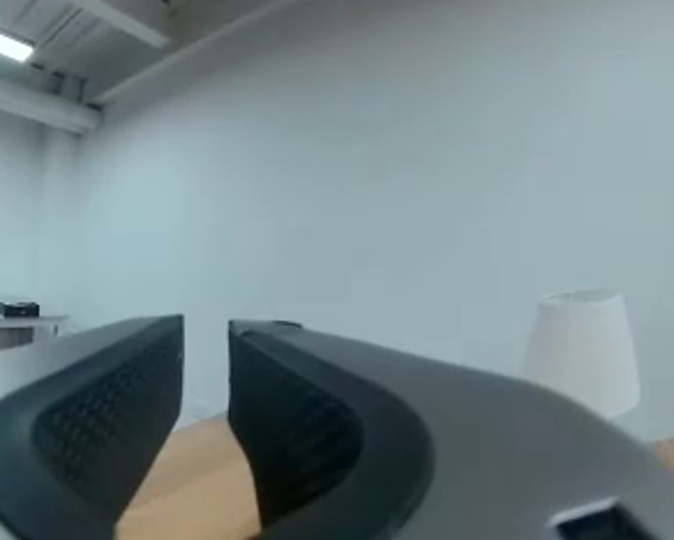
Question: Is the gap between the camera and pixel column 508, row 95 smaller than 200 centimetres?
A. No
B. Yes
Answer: B

